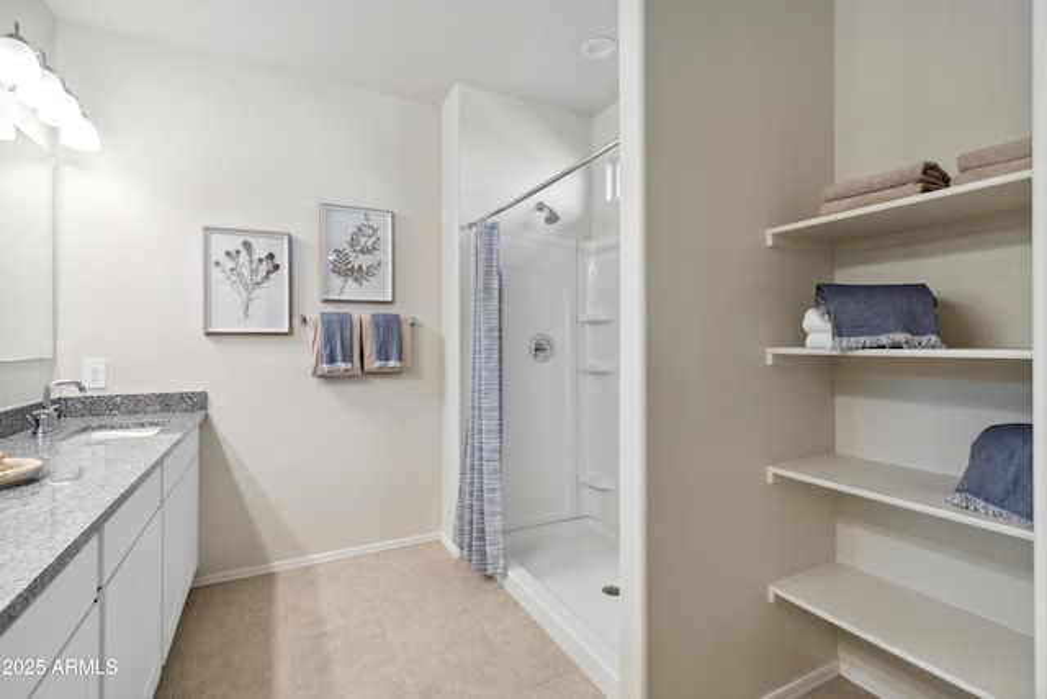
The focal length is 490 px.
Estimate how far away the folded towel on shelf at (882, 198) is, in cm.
142.7
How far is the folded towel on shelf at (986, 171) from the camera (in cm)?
120.8
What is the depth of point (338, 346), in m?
2.688
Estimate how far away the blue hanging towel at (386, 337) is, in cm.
279.9
